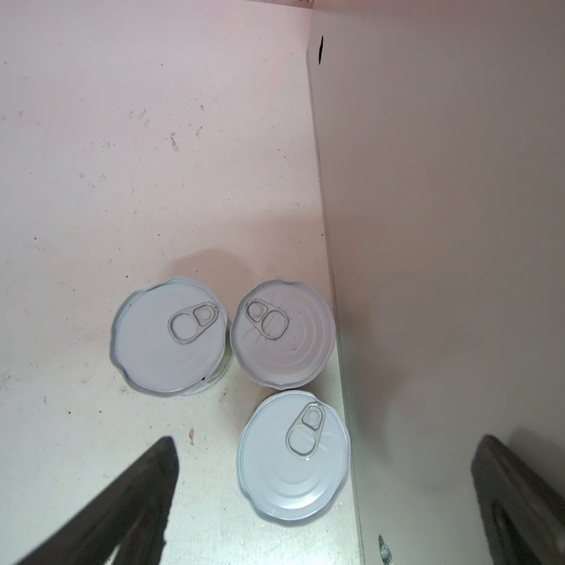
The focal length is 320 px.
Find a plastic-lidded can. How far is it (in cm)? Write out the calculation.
Location: (294, 454)
Endpoints: (245, 427), (340, 489)
Span in the image = √((340 − 245)² + (489 − 427)²) = 113 px
Real span ≈ 7.2 cm
Distance from the camera = focal length × real span / span in the image = 320 × 7.2 / 113 = 20.4 cm
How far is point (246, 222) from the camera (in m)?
0.31
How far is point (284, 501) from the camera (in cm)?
19.8
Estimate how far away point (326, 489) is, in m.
0.20
